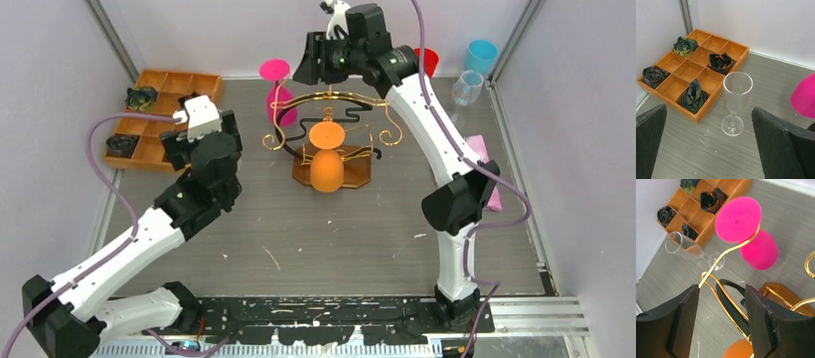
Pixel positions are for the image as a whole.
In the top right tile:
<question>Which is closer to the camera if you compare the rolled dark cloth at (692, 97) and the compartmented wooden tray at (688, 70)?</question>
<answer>The rolled dark cloth</answer>
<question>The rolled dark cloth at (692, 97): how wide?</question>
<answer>0.069 m</answer>
